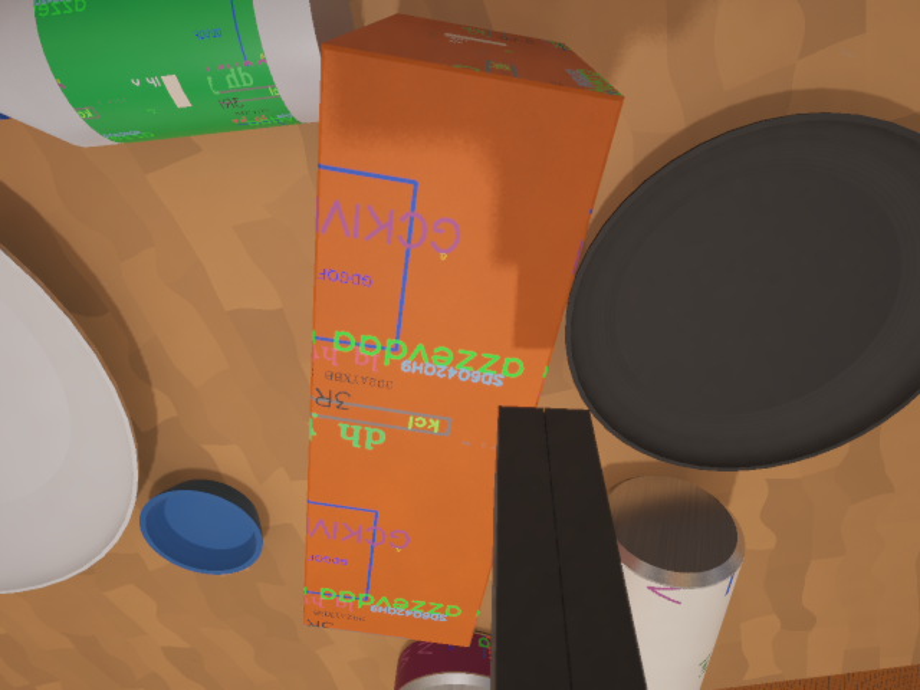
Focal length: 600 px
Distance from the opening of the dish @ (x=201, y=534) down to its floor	0.4 inches
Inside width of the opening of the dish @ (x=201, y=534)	2.3 inches
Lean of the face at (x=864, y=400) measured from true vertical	58°
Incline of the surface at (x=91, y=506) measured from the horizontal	24°
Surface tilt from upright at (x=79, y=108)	63°
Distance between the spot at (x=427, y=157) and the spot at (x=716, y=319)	7.1 inches
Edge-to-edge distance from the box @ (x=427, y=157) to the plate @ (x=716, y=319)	0.9 inches
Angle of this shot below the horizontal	58°
